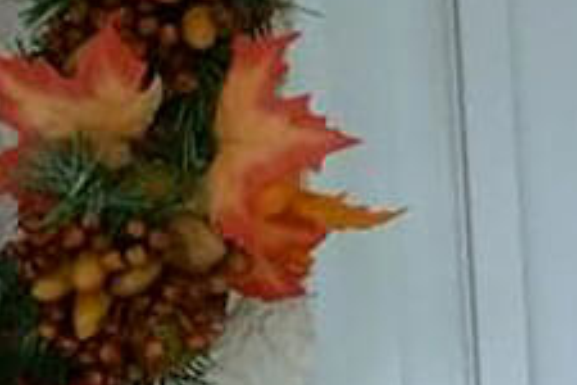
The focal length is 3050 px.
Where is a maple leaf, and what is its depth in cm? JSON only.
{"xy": [273, 173], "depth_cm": 144.1}
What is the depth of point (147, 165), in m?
1.460
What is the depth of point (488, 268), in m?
1.657
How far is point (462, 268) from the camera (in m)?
1.661
